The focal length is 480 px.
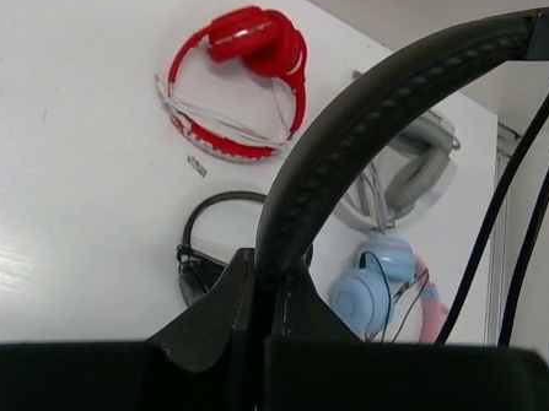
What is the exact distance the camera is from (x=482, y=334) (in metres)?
0.797

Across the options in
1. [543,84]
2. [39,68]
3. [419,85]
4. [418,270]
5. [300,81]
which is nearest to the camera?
[419,85]

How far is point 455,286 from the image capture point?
30.76 inches

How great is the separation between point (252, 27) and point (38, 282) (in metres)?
0.362

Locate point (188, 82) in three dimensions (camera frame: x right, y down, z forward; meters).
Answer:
(-0.106, -0.153, 0.605)

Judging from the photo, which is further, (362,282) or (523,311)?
(523,311)

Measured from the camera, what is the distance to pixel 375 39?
2.558 feet

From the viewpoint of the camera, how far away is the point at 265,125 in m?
0.651

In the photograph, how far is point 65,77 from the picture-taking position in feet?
1.748

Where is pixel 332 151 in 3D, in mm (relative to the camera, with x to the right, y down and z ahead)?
(13, -12, 108)

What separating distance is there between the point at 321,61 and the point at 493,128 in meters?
0.399

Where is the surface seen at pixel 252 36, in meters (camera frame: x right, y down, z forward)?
(-0.025, -0.197, 0.563)

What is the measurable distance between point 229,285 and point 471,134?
2.800ft

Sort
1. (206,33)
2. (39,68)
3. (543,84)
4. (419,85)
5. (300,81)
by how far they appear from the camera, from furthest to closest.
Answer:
(543,84), (300,81), (206,33), (39,68), (419,85)

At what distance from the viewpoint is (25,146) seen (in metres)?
0.501

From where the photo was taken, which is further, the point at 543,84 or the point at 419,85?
the point at 543,84

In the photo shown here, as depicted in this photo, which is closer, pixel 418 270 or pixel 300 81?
pixel 300 81

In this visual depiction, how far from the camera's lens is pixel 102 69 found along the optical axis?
555 mm

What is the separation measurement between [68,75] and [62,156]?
9.2 centimetres

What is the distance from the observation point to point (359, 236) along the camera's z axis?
698 millimetres

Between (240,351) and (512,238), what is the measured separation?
918mm

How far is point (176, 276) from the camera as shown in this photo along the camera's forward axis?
0.557 metres

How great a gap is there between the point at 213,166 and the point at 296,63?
0.558 feet
